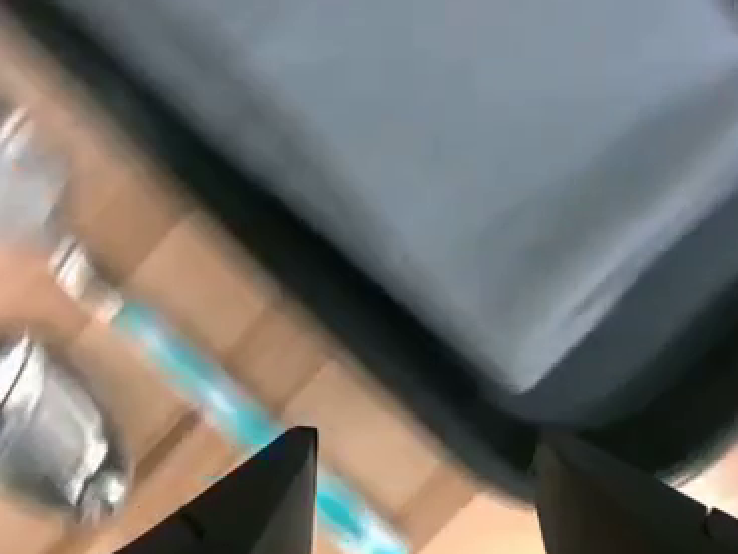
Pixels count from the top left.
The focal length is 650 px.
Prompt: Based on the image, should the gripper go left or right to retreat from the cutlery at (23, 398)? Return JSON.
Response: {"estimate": "right"}

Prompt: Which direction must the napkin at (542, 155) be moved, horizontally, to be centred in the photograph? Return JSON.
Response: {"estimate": "left"}

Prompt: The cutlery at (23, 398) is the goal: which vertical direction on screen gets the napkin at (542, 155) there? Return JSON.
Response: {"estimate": "down"}

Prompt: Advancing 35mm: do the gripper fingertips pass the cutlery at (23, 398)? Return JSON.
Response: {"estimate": false}

